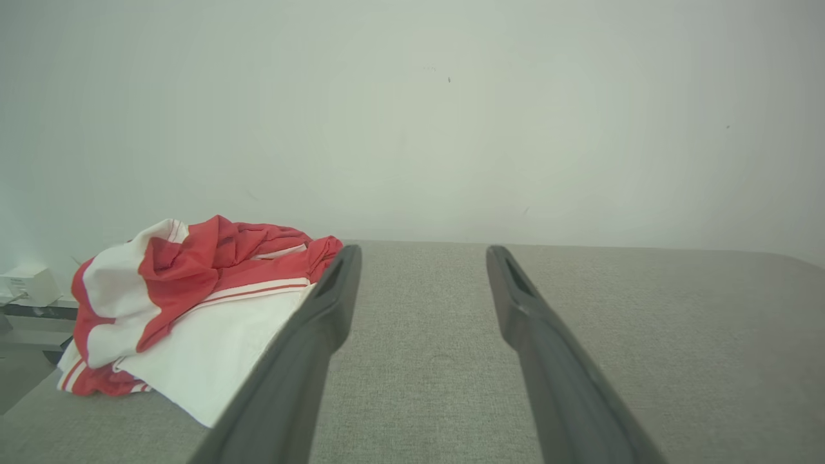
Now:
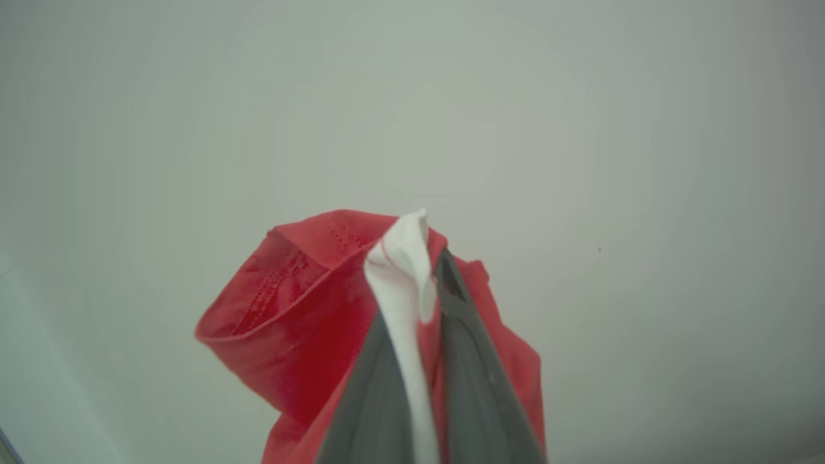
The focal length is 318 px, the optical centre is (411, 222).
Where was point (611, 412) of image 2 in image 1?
[434, 189]
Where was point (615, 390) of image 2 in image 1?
[439, 173]
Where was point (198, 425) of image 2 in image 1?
[112, 150]
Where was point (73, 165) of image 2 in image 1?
out of view
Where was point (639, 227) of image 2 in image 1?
[483, 55]
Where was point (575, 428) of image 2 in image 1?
[408, 196]
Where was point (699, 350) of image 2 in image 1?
[499, 157]
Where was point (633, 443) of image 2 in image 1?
[443, 215]
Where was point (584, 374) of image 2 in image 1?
[423, 157]
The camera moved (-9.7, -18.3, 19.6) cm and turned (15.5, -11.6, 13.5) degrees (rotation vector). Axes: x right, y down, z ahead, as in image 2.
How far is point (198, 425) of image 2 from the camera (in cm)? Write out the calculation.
Same point in image 1: (112, 150)
Lens distortion: too large to triangulate
Depth by eye ~ 52.2 cm
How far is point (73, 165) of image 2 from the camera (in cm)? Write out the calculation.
Same point in image 1: out of view, so can't triangulate
Depth by eye ~ 46.4 cm
